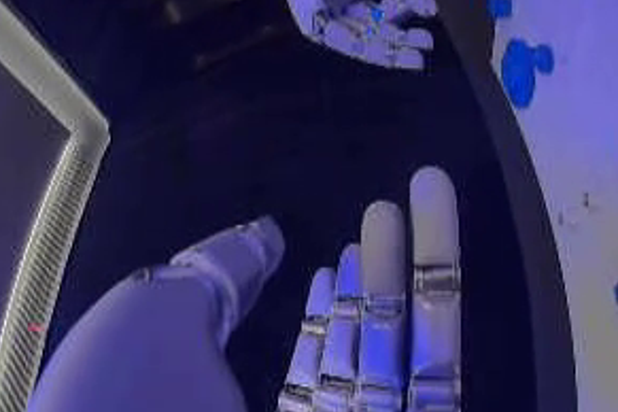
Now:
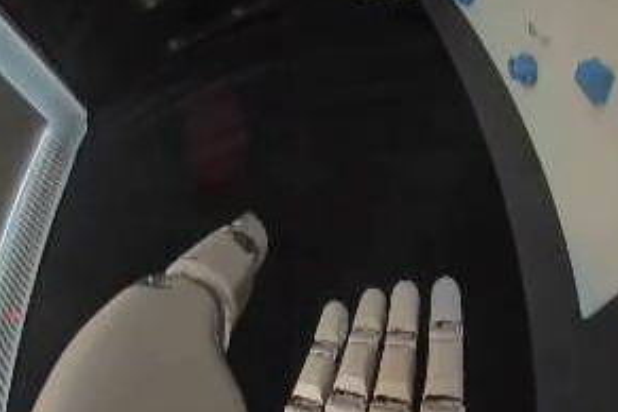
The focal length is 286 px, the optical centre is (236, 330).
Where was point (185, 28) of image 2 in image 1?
[211, 44]
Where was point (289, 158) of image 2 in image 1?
[318, 198]
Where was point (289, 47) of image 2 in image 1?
[318, 74]
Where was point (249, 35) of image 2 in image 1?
[276, 55]
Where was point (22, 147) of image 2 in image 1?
[45, 159]
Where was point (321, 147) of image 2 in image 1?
[350, 189]
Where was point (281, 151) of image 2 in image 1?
[309, 190]
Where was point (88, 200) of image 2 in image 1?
[112, 217]
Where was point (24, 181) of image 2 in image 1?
[47, 193]
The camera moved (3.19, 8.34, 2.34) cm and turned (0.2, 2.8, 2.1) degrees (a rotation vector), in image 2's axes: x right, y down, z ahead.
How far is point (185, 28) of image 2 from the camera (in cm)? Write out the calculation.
Match in image 1: (211, 44)
Lens distortion: too large to triangulate
Depth by eye ≈ 109.5 cm
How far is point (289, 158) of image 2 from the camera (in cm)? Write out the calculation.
Match in image 1: (318, 198)
Lens distortion: too large to triangulate
Depth by eye ≈ 72.8 cm
